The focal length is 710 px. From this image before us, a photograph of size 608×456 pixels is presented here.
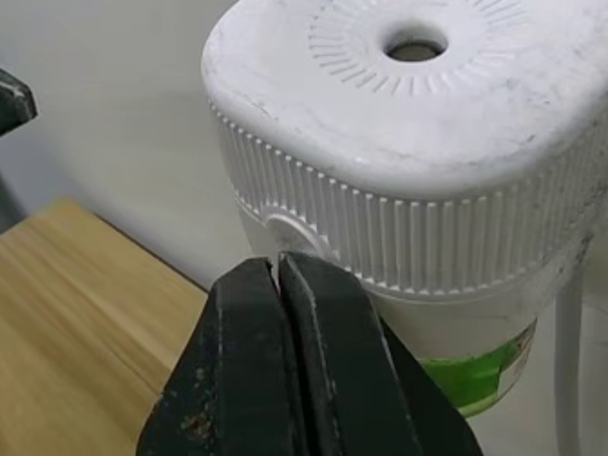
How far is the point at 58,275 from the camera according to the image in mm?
501

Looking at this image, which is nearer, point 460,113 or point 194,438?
point 194,438

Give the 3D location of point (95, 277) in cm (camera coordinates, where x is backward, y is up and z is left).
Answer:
(-48.8, -3.6, 14.8)

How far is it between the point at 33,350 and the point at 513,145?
0.422 metres

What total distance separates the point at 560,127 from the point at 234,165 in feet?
0.150

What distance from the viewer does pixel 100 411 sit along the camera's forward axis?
0.390 m

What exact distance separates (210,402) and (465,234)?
0.038 metres

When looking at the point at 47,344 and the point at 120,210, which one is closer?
the point at 47,344

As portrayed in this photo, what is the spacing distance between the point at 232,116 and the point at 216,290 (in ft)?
0.078

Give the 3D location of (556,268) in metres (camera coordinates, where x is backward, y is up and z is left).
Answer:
(-0.102, -0.006, -0.034)

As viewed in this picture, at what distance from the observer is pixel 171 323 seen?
43.2 cm

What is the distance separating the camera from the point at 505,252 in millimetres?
90

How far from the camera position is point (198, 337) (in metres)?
0.083

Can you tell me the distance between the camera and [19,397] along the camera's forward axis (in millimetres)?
413

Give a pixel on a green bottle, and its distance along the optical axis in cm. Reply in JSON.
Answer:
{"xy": [485, 361], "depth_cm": 11.2}

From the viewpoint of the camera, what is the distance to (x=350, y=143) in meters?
0.086

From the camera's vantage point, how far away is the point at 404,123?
0.087 meters

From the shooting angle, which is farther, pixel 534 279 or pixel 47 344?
pixel 47 344
